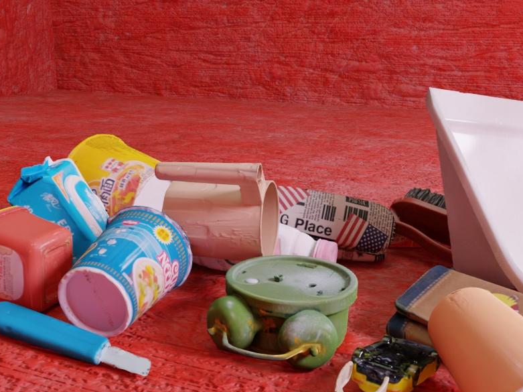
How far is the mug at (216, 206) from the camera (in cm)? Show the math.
Edges: (162, 209), (278, 209)
Physical size: about 11.5 cm
Size in pixels = 278 - 162 = 116 px
Focal length: about 610 px
Distance from the camera = focal length * physical size / size in pixels = 610 * 11.5 / 116 = 60.5 cm
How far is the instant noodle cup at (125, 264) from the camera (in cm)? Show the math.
Edges: (67, 318), (181, 227)
Physical size: about 13.5 cm
Size in pixels = sqrt((181 - 67)^2 + (318 - 227)^2) = 146 px
Distance from the camera = focal length * physical size / size in pixels = 610 * 13.5 / 146 = 56.4 cm
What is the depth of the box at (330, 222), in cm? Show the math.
Edges: (280, 216), (393, 237)
Physical size: about 13.8 cm
Size in pixels = sqrt((393 - 280)^2 + (237 - 216)^2) = 115 px
Distance from the camera = focal length * physical size / size in pixels = 610 * 13.8 / 115 = 73.2 cm
